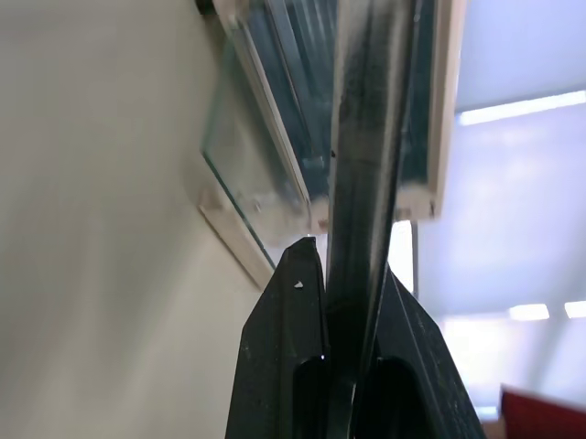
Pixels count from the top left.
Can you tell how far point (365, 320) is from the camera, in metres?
0.061 metres

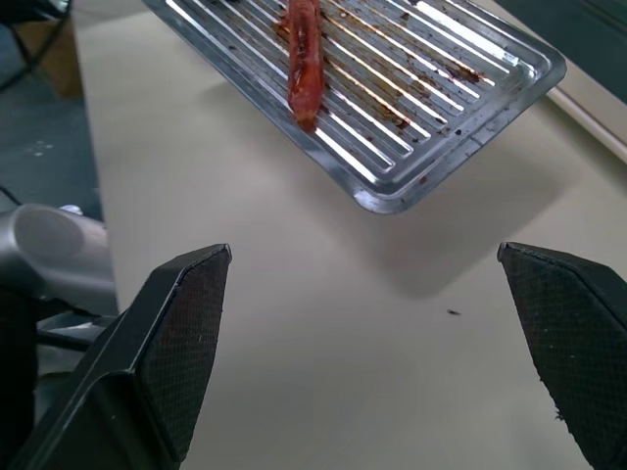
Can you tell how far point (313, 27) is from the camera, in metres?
0.246 metres

